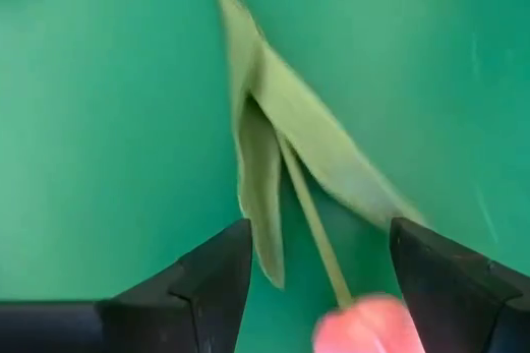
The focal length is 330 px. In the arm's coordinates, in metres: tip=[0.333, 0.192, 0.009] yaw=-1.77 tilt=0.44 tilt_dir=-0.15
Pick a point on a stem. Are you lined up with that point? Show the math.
Stem: at (316, 232)
Going straight down, the gripper lands at: (316, 235)
Gap right in the image: about 0.001 m
Gap up in the image: about 0.001 m
Image right, in the arm's axes = (cos(yaw), sin(yaw)) = (cos(-1.77), sin(-1.77)) = (-0.198, -0.980)
Image up, in the arm's axes = (-sin(yaw), cos(yaw)) = (0.980, -0.198)
Move = gap right * image right + gap up * image up = 0.001 * (-0.198, -0.980) + 0.001 * (0.980, -0.198) = (0.001, -0.001) m
Goal = tip + move = (0.333, 0.192) + (0.001, -0.001) = (0.334, 0.191) m
Distance to move = sqrt(0.001^2 + (-0.001)^2) = 0.001 m
Lined up (within 0.02 m)? 0.001 < 0.02, so yes
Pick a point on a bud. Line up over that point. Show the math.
Bud: at (370, 331)
Going straight down, the gripper lands at: (316, 235)
Gap right in the image: about 0.017 m
Gap up in the image: about -0.030 m
Image right, in the arm's axes = (cos(yaw), sin(yaw)) = (cos(-1.77), sin(-1.77)) = (-0.198, -0.980)
Image up, in the arm's axes = (-sin(yaw), cos(yaw)) = (0.980, -0.198)
Move = gap right * image right + gap up * image up = 0.017 * (-0.198, -0.980) + (-0.030) * (0.980, -0.198) = (-0.033, -0.011) m
Goal = tip + move = (0.333, 0.192) + (-0.033, -0.011) = (0.300, 0.181) m
Distance to move = sqrt((-0.033)^2 + (-0.011)^2) = 0.035 m
Lined up before moving (within 0.02 m)? 0.035 >= 0.02, so no
